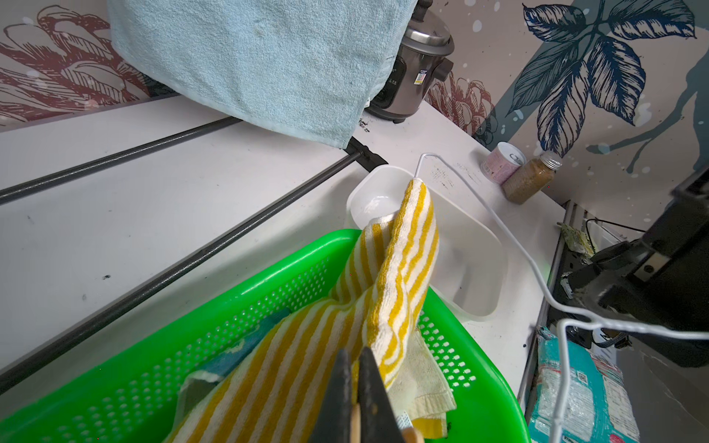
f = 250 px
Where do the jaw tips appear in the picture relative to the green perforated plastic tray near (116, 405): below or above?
above
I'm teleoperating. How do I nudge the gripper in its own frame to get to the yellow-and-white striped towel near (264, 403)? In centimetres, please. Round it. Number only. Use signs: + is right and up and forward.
(-6, -9, 3)
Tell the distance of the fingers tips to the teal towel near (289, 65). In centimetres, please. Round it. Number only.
34
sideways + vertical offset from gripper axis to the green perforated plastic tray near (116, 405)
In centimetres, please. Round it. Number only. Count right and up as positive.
(-17, -10)
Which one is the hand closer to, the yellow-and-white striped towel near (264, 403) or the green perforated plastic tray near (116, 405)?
yellow-and-white striped towel
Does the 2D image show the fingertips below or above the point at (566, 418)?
above
